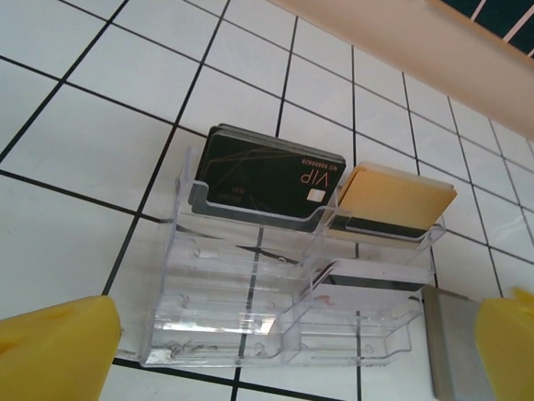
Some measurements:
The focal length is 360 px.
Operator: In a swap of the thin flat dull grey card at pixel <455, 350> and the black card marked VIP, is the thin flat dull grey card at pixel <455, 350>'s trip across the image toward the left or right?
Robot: Left
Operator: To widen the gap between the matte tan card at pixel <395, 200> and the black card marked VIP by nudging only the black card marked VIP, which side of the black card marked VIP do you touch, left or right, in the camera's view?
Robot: Right
